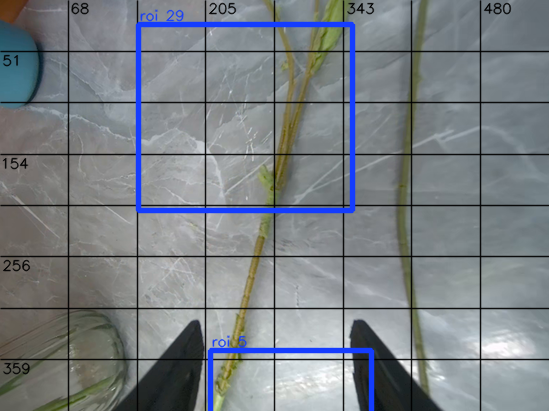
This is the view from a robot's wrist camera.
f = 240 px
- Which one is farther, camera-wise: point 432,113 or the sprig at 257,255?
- That's the sprig at 257,255.
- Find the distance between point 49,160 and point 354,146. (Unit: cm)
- I get 36.6 cm.
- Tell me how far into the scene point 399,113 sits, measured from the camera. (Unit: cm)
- About 14.3 cm from the camera.
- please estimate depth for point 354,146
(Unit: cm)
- About 15.4 cm.
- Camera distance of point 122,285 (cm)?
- Around 24.5 cm.
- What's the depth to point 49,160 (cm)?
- Its depth is about 30.2 cm.
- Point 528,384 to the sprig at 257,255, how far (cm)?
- About 15.8 cm.
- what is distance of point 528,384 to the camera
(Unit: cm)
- 12.2 cm from the camera.
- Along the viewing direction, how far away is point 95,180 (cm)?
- It's 26.4 cm away.
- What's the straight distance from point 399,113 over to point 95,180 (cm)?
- Somewhere around 29.9 cm.
